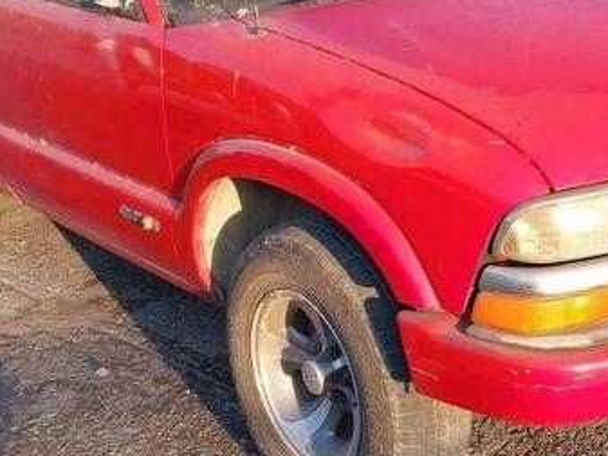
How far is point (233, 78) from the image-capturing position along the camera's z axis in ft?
9.92

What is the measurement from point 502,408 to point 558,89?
75 cm

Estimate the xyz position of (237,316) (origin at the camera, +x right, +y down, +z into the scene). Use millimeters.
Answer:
(-182, 242, 3172)

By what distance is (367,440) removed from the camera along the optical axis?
2815 millimetres

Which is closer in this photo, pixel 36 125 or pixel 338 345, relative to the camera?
pixel 338 345

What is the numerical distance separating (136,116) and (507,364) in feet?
5.10

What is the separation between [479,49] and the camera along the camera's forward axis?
2847mm

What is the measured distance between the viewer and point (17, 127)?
424cm

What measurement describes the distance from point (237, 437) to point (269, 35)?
4.13ft

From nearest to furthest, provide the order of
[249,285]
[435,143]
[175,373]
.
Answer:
[435,143]
[249,285]
[175,373]

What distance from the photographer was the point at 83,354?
164 inches

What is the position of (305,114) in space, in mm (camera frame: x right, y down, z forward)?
(5, -280, 2786)

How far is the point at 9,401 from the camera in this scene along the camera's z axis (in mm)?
3858

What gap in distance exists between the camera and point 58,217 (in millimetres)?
4228

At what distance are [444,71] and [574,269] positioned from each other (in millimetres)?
623

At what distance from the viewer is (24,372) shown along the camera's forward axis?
13.3ft

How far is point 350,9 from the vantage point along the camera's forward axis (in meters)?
3.18

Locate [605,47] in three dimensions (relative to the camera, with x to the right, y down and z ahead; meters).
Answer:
(0.77, -0.46, 2.85)

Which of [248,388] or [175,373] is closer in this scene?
[248,388]

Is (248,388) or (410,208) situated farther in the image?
(248,388)

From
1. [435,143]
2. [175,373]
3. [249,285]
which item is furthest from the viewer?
[175,373]

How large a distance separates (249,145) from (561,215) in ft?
3.05

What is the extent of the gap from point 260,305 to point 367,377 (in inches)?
18.5
